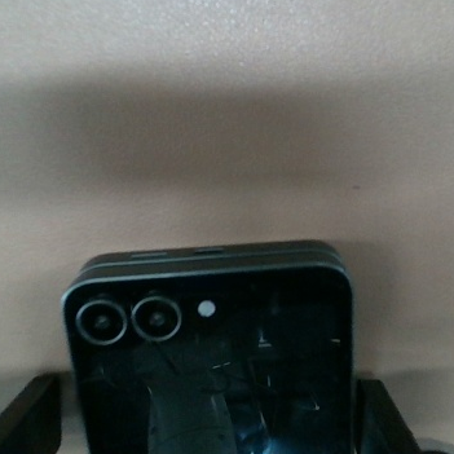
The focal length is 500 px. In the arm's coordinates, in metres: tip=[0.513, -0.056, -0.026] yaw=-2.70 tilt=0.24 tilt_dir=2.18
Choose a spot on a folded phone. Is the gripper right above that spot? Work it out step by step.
Folded phone: pixel (211, 389)
Where the gripper would land: (209, 390)
Offset right in the picture ≈ 0.001 m
Offset up in the picture ≈ 0.024 m
Picture right, in the arm's axes = (cos(yaw), sin(yaw)) = (cos(-2.70), sin(-2.70)) = (-0.904, -0.427)
Picture up, in the arm's axes = (-sin(yaw), cos(yaw)) = (0.427, -0.904)
Move = offset right * picture right + offset up * picture up = 0.001 * (-0.904, -0.427) + 0.024 * (0.427, -0.904) = (0.009, -0.022) m
Goal = tip + move = (0.513, -0.056) + (0.009, -0.022) = (0.522, -0.078) m
Length of the move = sqrt(0.009^2 + (-0.022)^2) = 0.024 m
Lined up (within 0.02 m)? 0.024 >= 0.02, so no
